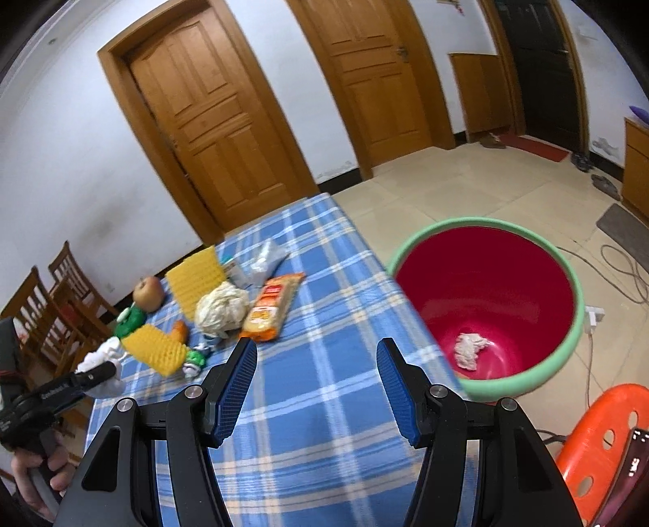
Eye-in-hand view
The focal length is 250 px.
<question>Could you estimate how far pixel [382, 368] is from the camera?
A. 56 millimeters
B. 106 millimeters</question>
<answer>B.</answer>
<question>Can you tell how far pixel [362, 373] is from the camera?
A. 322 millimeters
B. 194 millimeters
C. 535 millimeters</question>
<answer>B.</answer>
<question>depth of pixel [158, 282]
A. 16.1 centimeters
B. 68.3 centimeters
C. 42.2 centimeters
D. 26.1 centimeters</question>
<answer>C.</answer>
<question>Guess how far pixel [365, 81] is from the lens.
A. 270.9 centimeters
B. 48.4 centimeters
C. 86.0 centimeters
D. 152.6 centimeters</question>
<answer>D.</answer>
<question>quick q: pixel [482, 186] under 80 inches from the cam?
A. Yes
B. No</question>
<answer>A.</answer>
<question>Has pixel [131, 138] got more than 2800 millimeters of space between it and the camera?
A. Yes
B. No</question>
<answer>B.</answer>
